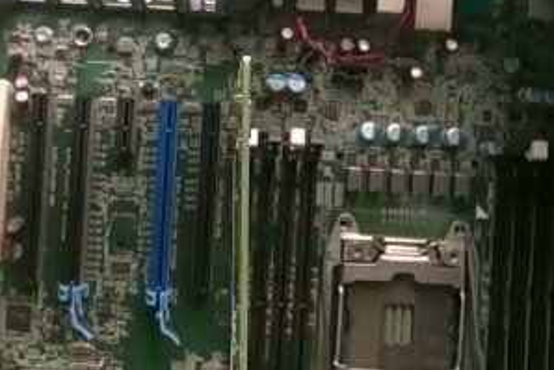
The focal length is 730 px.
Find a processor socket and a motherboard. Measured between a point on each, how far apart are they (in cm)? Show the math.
Processor socket: pixel (398, 328), depth: about 35.1 cm
Motherboard: pixel (270, 212), depth: about 35.3 cm
Offset in the image plane: about 8.3 cm
Depth offset = 35.3 - 35.1 = 0.2 cm
Distance = sqrt(offset in the image plane^2 + depth offset^2) = sqrt(8.3^2 + 0.2^2) = 8.3 cm
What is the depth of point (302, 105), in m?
0.36
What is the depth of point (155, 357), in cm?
35.2
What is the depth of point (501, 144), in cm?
35.4
